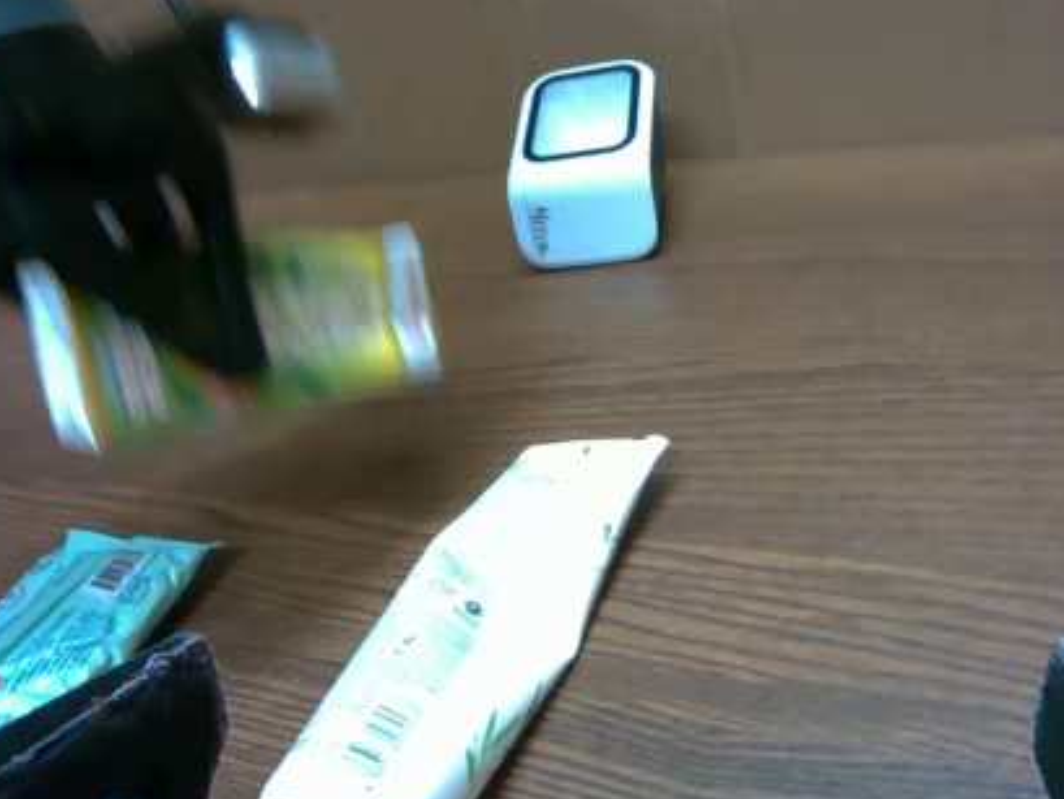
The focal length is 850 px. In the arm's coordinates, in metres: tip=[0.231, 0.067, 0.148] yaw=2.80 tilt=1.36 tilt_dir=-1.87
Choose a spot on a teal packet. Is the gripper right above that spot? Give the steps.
Teal packet: pixel (74, 615)
Where the gripper would land: below the picture
Gap right in the picture ~ -0.249 m
Gap up in the picture ~ 0.152 m
Picture right, in the arm's axes = (cos(yaw), sin(yaw)) = (cos(2.80), sin(2.80)) = (-0.942, 0.335)
Picture up, in the arm's axes = (-sin(yaw), cos(yaw)) = (-0.335, -0.942)
Move = gap right * picture right + gap up * picture up = -0.249 * (-0.942, 0.335) + 0.152 * (-0.335, -0.942) = (0.184, -0.227) m
Target = tip + move = (0.231, 0.067) + (0.184, -0.227) = (0.415, -0.160) m
Distance to move = sqrt(0.184**2 + (-0.227)**2) = 0.292 m
Lined up (within 0.02 m)? 0.292 >= 0.02, so no
